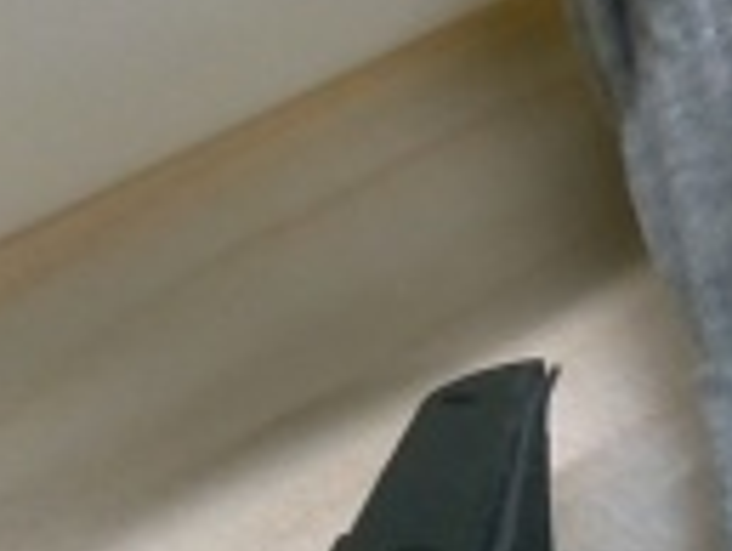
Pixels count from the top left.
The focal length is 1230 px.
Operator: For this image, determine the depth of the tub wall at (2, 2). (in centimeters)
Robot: 11.4
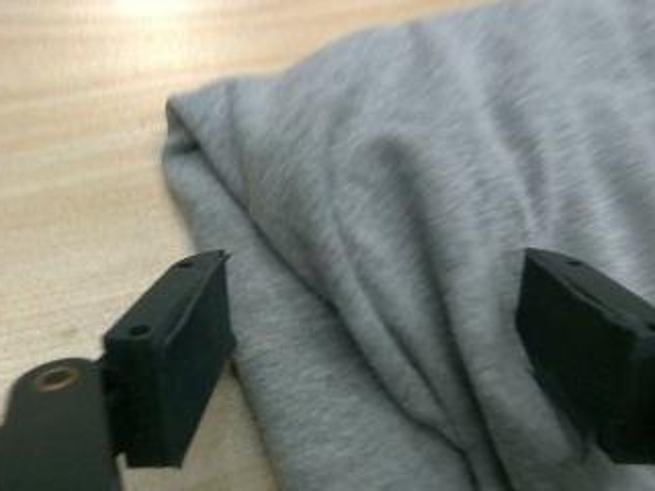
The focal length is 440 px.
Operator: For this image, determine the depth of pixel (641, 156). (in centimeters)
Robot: 14.6
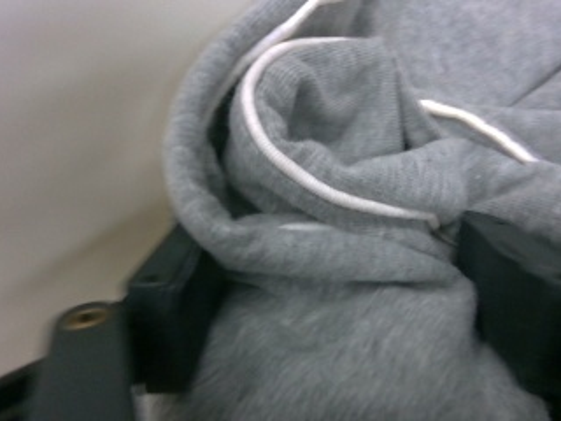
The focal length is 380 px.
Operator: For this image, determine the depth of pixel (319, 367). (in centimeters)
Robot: 7.4
